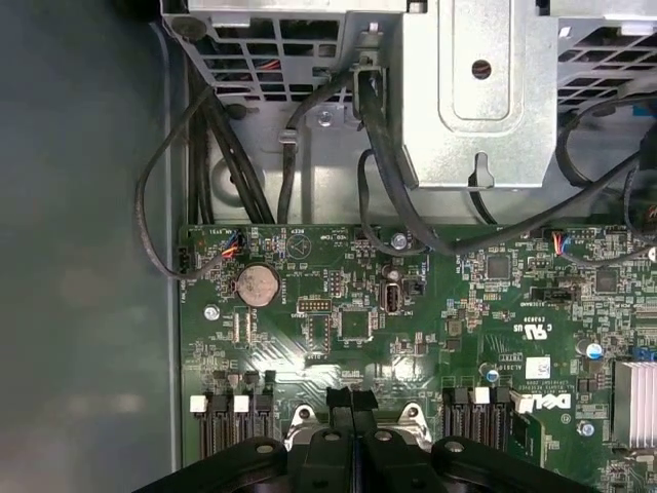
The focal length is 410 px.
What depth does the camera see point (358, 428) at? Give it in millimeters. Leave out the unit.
123
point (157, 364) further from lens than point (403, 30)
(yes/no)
yes
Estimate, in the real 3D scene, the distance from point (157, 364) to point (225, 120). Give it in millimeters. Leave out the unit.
123
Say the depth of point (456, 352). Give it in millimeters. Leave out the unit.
212
